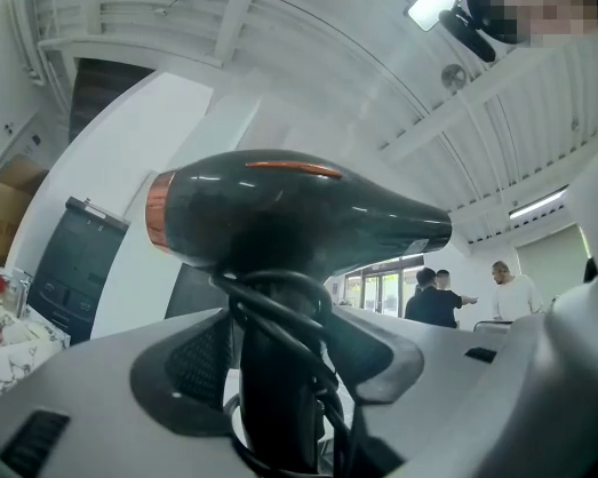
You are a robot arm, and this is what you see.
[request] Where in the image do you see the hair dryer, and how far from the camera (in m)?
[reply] (297, 212), 0.09 metres
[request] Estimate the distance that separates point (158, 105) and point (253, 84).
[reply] 0.95 metres
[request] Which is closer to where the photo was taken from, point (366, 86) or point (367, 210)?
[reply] point (367, 210)
